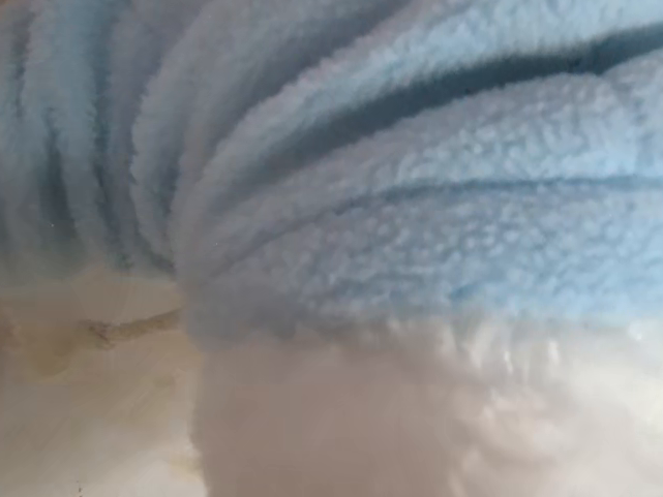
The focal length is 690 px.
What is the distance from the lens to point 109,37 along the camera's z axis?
0.122m

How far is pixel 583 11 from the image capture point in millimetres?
76

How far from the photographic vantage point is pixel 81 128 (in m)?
0.127

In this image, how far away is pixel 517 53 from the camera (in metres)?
0.077

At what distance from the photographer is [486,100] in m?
0.075

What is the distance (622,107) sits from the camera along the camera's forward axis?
2.81 inches

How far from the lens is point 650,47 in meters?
0.078

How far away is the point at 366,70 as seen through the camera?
0.257 feet

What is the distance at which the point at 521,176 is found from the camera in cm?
7.1
